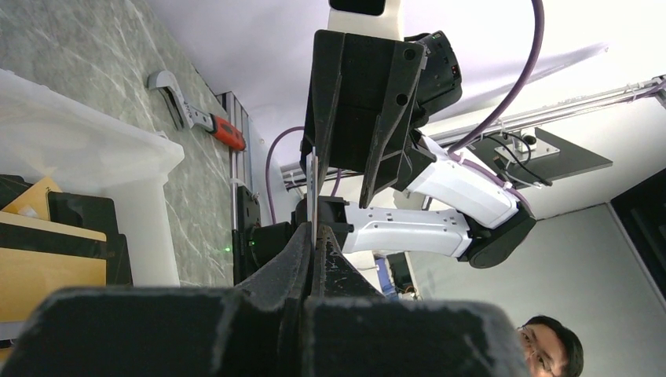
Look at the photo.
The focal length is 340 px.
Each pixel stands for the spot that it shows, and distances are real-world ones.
The straight-line distance between the spot at <312, 121> and the spot at <325, 90> is 2.8cm.
When the spot at <312, 121> and the spot at <52, 157> are compared by distance to the camera, the closer is the spot at <52, 157>.
Looking at the spot at <602, 344> and the spot at <325, 90>, the one further back is the spot at <602, 344>.
The distance separating the spot at <602, 344> and the spot at <220, 124> is roughly 302.7cm.
Looking at the spot at <220, 124> and the spot at <104, 126>, the camera sits closer to the spot at <104, 126>.
